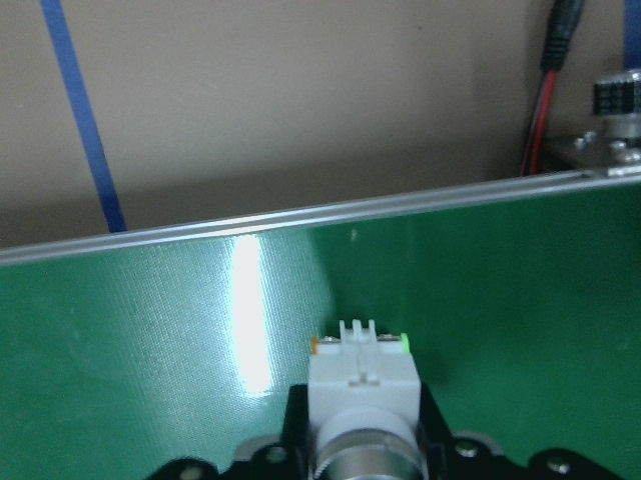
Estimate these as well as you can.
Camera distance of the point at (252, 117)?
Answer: Approx. 21.3 cm.
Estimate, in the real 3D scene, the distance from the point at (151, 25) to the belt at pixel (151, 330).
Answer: Approx. 13.4 cm.
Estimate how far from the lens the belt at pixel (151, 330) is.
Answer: Approx. 17.9 cm.
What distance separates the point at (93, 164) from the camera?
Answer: Approx. 23.1 cm.
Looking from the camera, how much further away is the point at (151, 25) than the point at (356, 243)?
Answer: Approx. 4.8 cm.
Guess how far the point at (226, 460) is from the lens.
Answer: Approx. 19.5 cm.
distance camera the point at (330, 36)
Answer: Approx. 19.8 cm.
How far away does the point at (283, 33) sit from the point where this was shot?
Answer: Approx. 20.0 cm.
